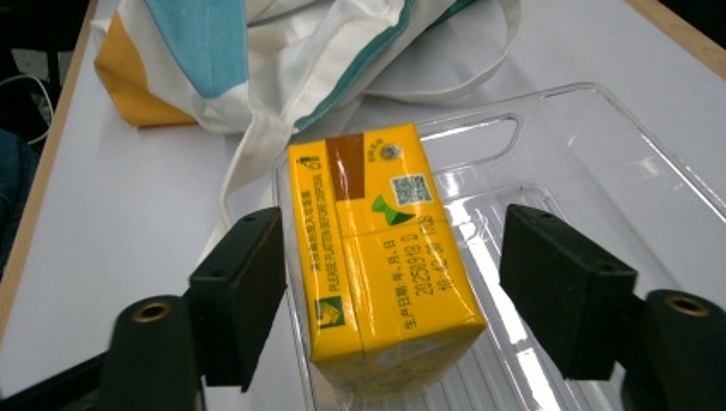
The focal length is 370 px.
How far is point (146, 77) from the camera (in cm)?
24.1
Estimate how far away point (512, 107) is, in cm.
17.4
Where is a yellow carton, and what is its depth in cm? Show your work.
Location: (382, 257)
Opposite edges: (303, 275), (456, 245)
Size in the image = √((456 - 303)² + (275 - 245)²) = 156 px
Physical size ≈ 3.8 cm
Distance = focal length · physical size / size in the image = 370 · 3.8 / 156 = 9.0 cm
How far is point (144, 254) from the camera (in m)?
0.225
